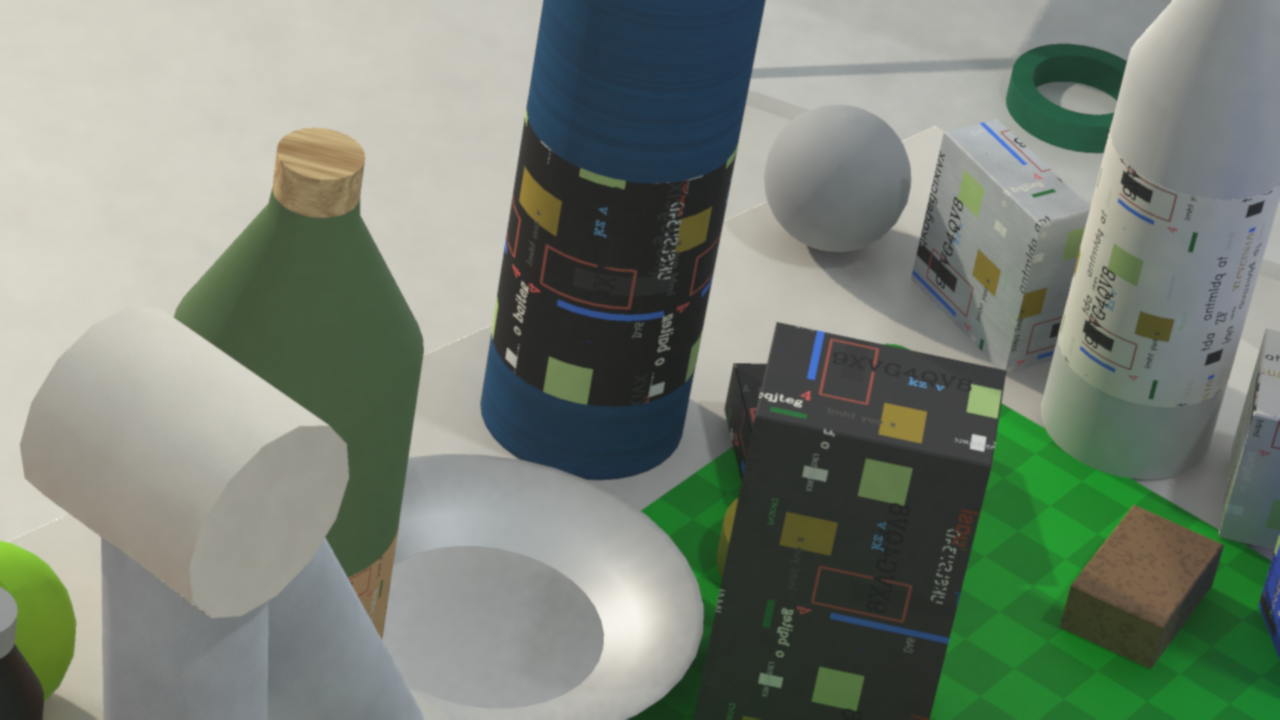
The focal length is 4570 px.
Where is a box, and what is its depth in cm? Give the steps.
Position in the image: (1141, 586)
Opposite edges: (1089, 562), (1193, 609)
Apparent size = √((1193 − 1089)² + (609 − 562)²) = 114 px
True size ≈ 4.8 cm
Depth = focal length × true size / apparent size = 4570 × 4.8 / 114 = 192.4 cm
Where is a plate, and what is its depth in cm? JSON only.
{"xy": [534, 595], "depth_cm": 185.2}
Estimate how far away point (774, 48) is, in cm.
338.9
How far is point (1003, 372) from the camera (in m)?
1.748
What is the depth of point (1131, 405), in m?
1.954
